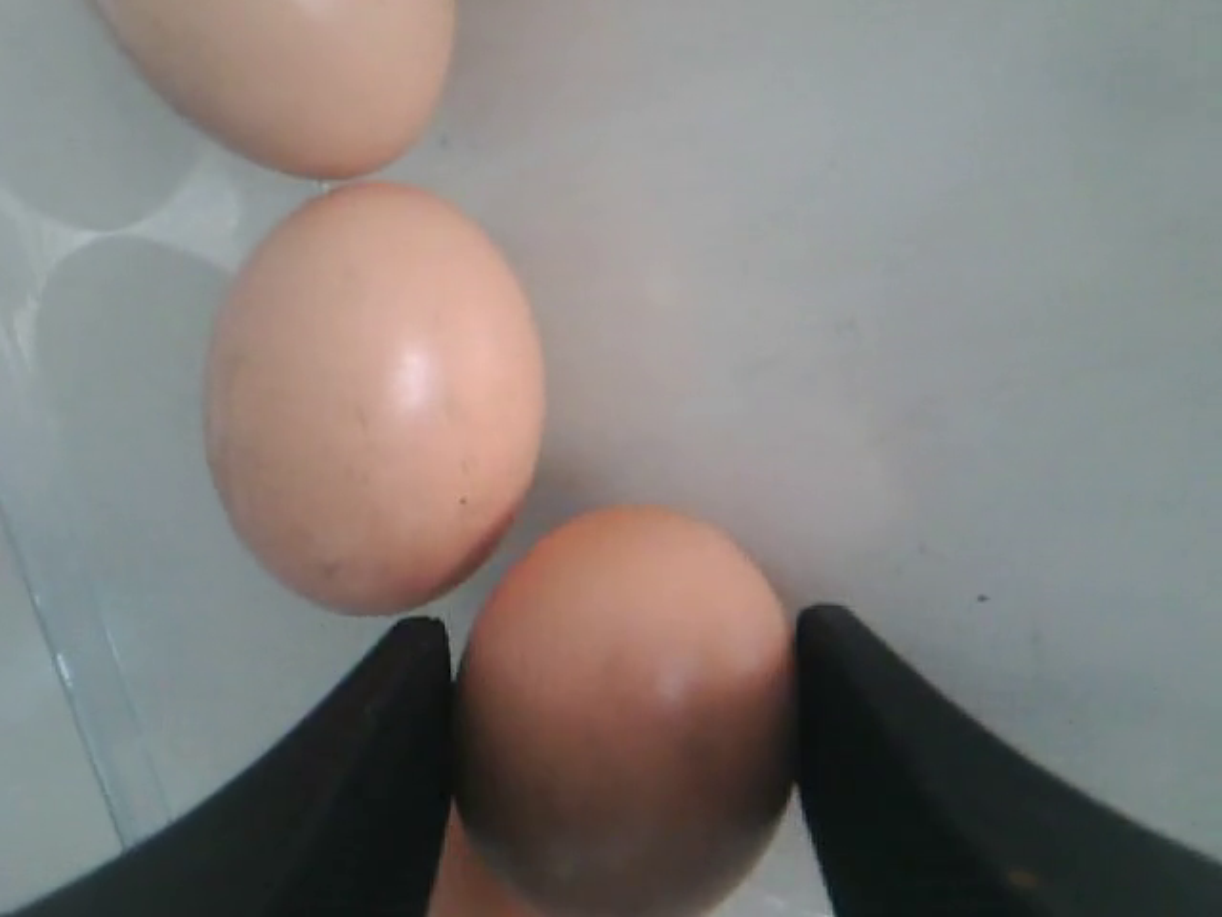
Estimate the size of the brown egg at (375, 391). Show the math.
Actual size: about 5.3 cm
Edge pixels: (375, 184), (375, 612)
Size in pixels = 612 - 184 = 428 px
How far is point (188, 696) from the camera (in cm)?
23.7
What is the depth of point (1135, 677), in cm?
11.3
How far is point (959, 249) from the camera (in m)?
0.108
